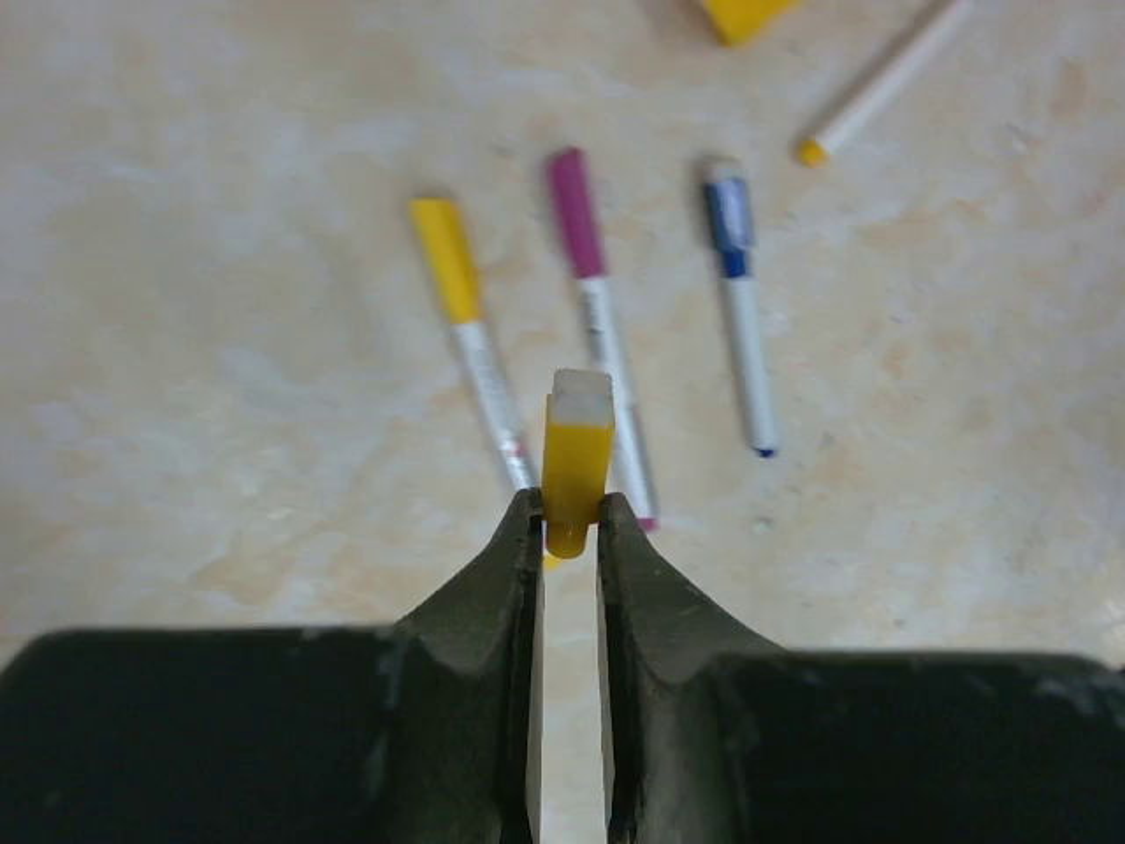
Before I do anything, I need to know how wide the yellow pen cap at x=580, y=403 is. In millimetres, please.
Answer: 12 mm.
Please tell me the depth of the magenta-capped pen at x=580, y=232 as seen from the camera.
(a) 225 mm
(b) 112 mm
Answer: a
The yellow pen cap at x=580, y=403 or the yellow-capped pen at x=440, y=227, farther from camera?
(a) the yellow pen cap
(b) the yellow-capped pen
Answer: b
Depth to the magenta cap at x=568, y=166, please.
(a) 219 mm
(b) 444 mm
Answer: a
